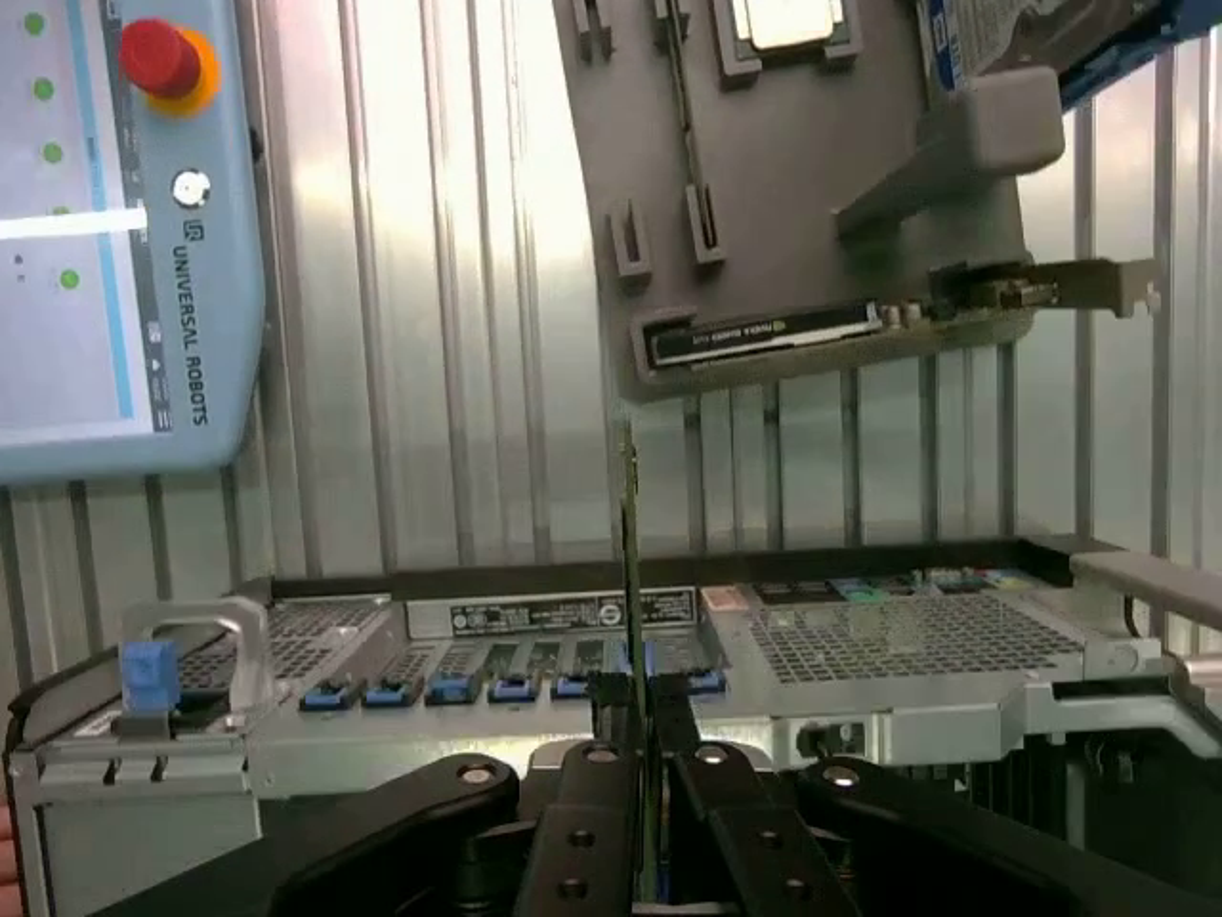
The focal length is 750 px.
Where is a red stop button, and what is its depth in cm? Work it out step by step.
Pixel: (159, 58)
Edge pixels: (134, 83), (183, 34)
Size in the image = √((183 - 134)² + (83 - 34)²) = 69 px
Physical size ≈ 2.8 cm
Depth = focal length · physical size / size in the image = 750 · 2.8 / 69 = 30.4 cm
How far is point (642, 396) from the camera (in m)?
0.377
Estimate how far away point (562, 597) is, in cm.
37.4
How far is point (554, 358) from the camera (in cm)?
37.7
